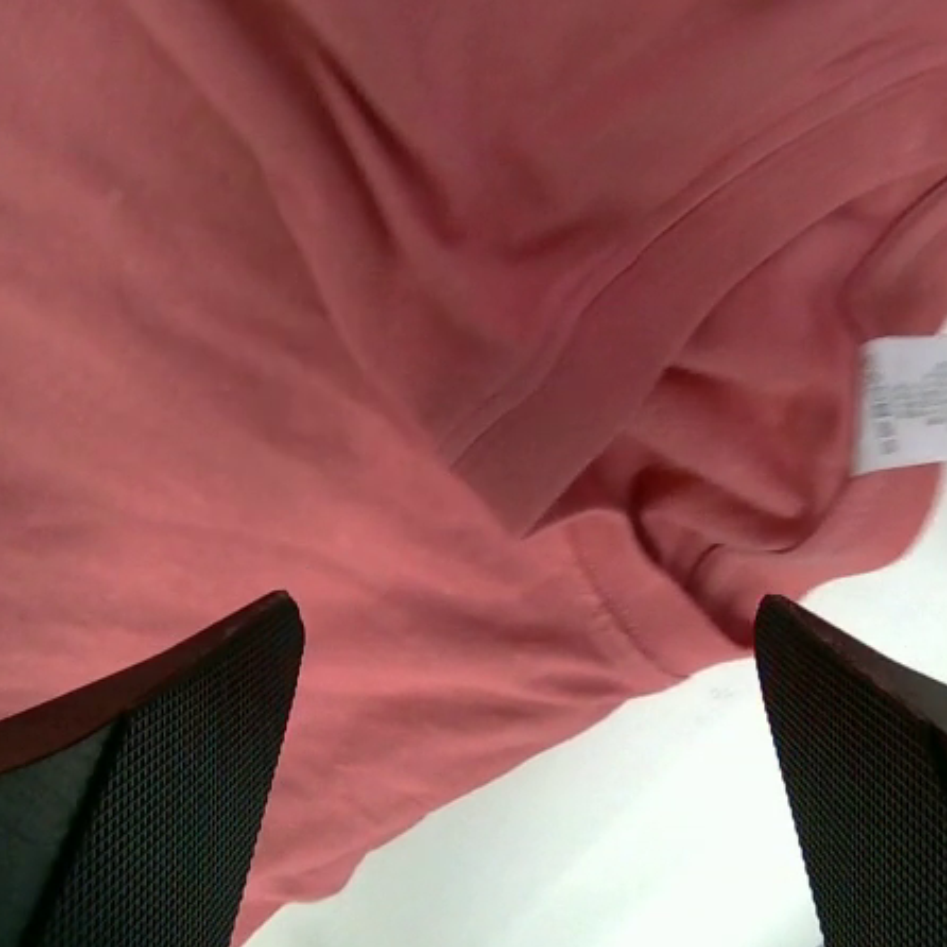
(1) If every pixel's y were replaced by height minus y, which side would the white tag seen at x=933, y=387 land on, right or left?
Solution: right
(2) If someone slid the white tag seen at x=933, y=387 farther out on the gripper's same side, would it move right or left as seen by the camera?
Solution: right
